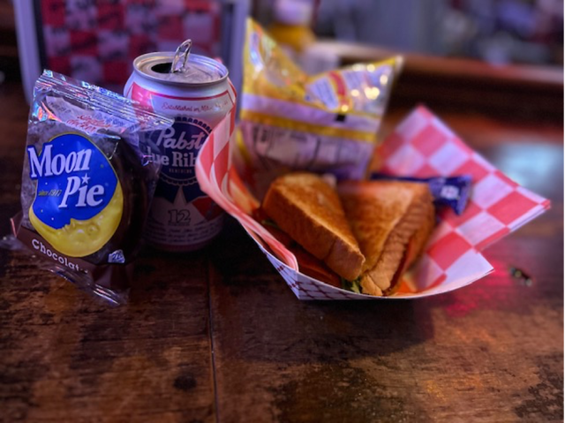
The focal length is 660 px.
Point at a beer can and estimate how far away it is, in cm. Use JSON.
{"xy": [181, 142], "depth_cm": 38.3}
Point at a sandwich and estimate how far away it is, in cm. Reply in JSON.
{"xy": [351, 228], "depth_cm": 46.4}
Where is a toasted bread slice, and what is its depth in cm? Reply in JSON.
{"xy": [387, 228], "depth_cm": 44.8}
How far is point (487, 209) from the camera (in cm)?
45.8
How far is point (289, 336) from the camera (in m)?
0.386
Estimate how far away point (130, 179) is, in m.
0.377
